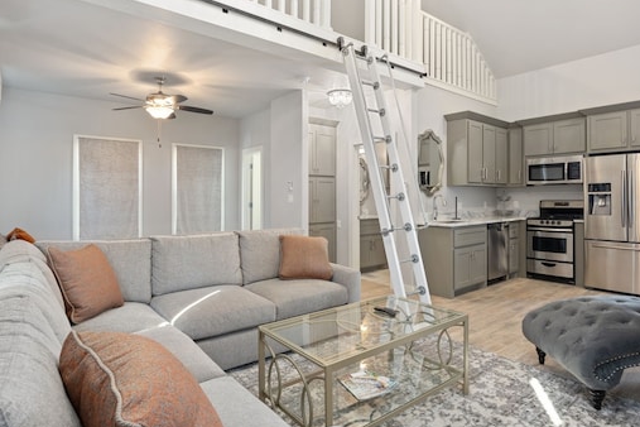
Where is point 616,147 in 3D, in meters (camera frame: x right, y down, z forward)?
(3.70, -0.84, 4.70)

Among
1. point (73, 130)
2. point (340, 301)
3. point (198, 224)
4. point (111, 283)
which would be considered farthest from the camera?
point (198, 224)

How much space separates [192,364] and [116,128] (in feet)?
16.3

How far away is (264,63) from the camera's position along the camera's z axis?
3.81 metres

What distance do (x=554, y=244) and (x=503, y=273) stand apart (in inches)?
32.4

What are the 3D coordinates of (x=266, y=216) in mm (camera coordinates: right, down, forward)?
(-821, 40, 5517)

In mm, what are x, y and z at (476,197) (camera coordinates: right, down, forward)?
(2477, -263, 5900)

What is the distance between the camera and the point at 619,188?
460cm

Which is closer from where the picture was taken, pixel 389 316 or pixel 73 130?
pixel 389 316

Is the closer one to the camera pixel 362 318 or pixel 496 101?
pixel 362 318

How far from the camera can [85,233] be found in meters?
5.18

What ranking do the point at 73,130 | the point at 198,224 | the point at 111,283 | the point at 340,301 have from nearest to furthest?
the point at 111,283 < the point at 340,301 < the point at 73,130 < the point at 198,224

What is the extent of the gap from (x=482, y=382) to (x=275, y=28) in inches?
126

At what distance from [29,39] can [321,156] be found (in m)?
3.81

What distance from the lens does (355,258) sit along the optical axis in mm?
5695

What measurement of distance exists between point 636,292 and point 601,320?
308cm

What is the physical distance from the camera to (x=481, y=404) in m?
2.20

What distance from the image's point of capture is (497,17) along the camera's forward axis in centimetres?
532

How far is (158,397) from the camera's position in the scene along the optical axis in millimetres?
773

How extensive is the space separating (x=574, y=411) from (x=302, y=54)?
3.34 m

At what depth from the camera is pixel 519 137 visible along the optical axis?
5731mm

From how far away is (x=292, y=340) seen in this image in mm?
1965

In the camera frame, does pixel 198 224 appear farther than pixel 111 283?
Yes
